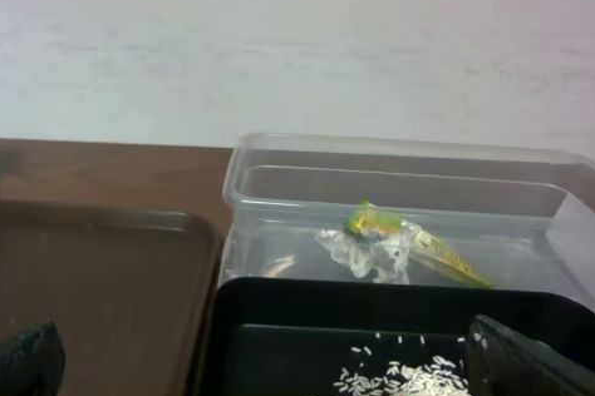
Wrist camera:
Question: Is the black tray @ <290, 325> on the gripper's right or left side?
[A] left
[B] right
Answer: [B] right

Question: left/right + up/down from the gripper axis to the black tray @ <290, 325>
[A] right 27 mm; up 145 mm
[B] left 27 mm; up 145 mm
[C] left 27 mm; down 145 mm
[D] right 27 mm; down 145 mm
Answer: [D] right 27 mm; down 145 mm

